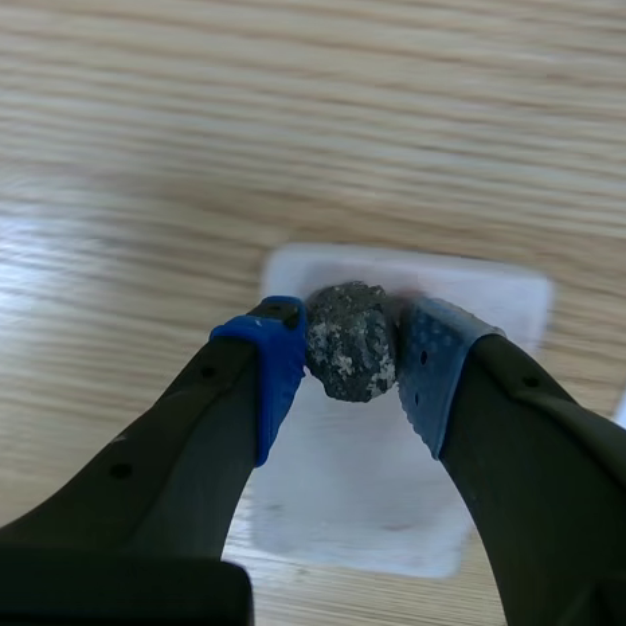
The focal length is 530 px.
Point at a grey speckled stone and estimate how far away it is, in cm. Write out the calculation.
Position in the image: (352, 341)
Edge pixels: (306, 341), (395, 341)
Size in the image = 395 − 306 = 89 px
True size ≈ 2.2 cm
Depth = focal length × true size / size in the image = 530 × 2.2 / 89 = 13.1 cm
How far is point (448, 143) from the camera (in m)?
0.110
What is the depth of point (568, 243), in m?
0.118
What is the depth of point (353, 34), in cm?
10.3
